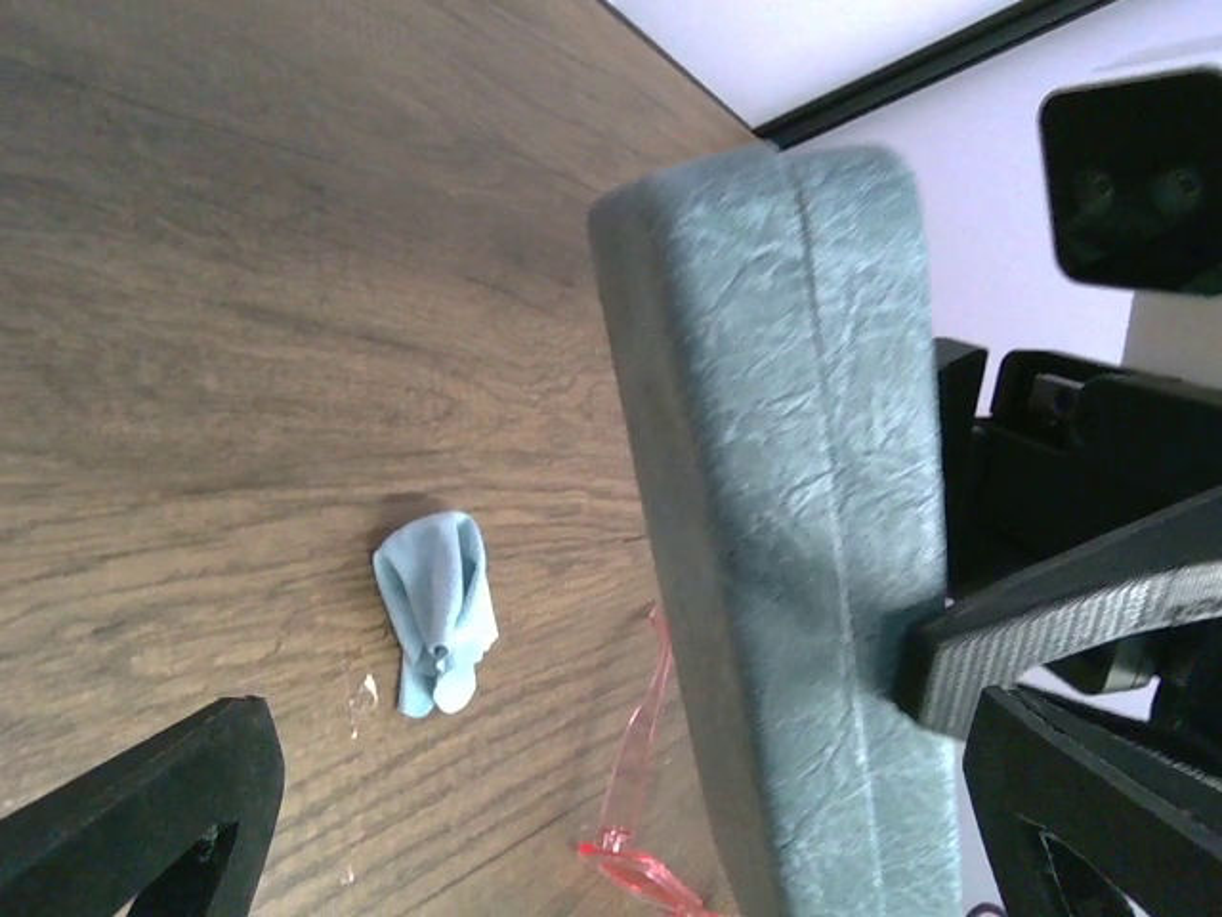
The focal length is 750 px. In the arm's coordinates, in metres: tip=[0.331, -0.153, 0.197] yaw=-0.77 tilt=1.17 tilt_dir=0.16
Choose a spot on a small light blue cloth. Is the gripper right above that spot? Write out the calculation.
Small light blue cloth: at (430, 568)
Spot straight below the gripper: (48, 758)
Offset right in the image: about 0.104 m
Offset up in the image: about 0.071 m
Image right, in the arm's axes = (cos(yaw), sin(yaw)) = (cos(-0.77), sin(-0.77)) = (0.718, -0.696)
Image up, in the arm's axes = (-sin(yaw), cos(yaw)) = (0.696, 0.718)
Move = offset right * image right + offset up * image up = 0.104 * (0.718, -0.696) + 0.071 * (0.696, 0.718) = (0.124, -0.021) m
Goal = tip + move = (0.331, -0.153) + (0.124, -0.021) = (0.455, -0.174) m
Length of the move = sqrt(0.124^2 + (-0.021)^2) = 0.126 m
Lined up (within 0.02 m)? 0.126 >= 0.02, so no
